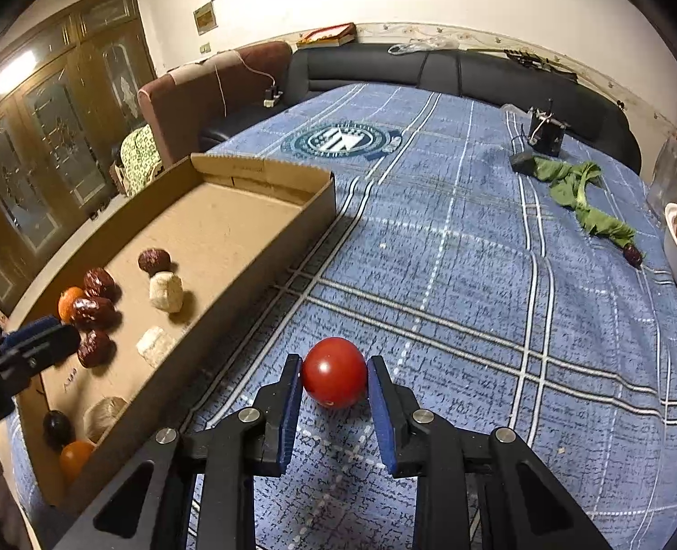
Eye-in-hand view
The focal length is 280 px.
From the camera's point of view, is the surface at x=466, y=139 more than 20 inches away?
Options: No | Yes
No
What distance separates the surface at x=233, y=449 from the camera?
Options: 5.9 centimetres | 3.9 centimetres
5.9 centimetres
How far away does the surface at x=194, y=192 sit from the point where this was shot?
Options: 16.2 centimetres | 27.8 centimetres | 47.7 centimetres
27.8 centimetres
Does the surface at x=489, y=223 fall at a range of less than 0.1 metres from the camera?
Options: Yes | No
No
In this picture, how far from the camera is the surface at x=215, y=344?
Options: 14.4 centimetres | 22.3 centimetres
14.4 centimetres
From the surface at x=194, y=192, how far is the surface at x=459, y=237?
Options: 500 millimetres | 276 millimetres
276 millimetres
